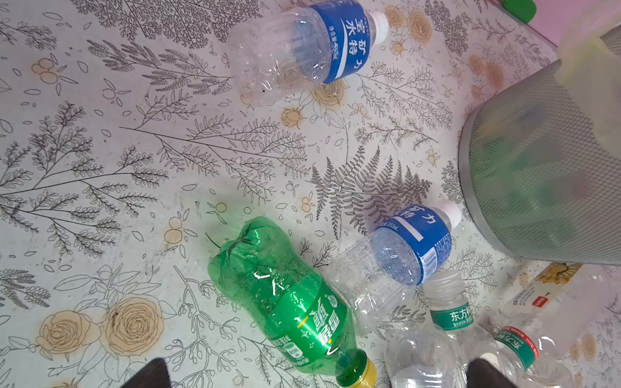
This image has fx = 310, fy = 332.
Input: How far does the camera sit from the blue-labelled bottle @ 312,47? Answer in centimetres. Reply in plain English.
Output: The distance from the camera to the blue-labelled bottle @ 312,47 comes out to 25.3 centimeters.
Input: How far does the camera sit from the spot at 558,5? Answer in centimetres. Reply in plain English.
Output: The distance from the camera to the spot at 558,5 comes out to 49.7 centimeters.
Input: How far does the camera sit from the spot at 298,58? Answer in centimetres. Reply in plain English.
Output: The distance from the camera to the spot at 298,58 comes out to 25.0 centimeters.
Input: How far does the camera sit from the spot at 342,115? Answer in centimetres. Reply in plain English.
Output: The distance from the camera to the spot at 342,115 comes out to 32.8 centimeters.
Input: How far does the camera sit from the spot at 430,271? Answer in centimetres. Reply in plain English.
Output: The distance from the camera to the spot at 430,271 comes out to 27.3 centimeters.
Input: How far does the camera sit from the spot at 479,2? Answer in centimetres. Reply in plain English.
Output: The distance from the camera to the spot at 479,2 comes out to 45.8 centimeters.
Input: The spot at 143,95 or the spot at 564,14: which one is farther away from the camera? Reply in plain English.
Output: Of the spot at 143,95 and the spot at 564,14, the one sitting further away is the spot at 564,14.
